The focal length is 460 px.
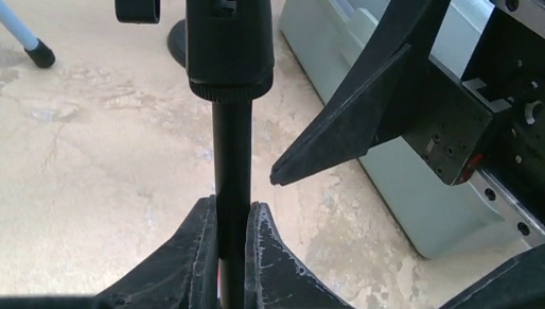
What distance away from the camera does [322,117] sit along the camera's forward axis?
0.208 meters

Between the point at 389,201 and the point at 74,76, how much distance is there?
0.349 metres

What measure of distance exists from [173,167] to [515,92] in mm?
299

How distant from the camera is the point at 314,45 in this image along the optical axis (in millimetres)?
587

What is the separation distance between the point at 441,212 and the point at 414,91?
0.253 metres

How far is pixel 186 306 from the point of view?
0.071 metres

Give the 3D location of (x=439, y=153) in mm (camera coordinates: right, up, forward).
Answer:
(80, 1, 221)

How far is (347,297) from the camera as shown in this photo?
1.332ft

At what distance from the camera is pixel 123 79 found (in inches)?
18.37

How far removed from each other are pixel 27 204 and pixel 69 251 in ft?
0.163

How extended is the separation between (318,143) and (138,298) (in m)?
0.146

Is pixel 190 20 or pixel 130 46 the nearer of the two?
pixel 190 20

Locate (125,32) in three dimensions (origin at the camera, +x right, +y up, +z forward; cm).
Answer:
(-17.1, 14.2, 52.0)

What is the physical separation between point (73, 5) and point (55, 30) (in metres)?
0.056

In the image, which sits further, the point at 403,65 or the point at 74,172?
the point at 74,172

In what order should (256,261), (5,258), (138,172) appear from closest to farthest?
(256,261), (5,258), (138,172)

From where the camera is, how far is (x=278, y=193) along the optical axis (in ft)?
1.488

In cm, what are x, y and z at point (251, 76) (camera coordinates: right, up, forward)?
(-0.5, 1.7, 10.2)

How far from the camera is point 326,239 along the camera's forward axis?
0.441 metres

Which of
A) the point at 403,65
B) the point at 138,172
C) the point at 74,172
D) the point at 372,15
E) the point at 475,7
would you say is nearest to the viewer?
the point at 403,65

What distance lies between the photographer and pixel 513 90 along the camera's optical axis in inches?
7.65

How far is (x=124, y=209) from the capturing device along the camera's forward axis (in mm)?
369

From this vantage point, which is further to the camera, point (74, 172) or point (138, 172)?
point (138, 172)
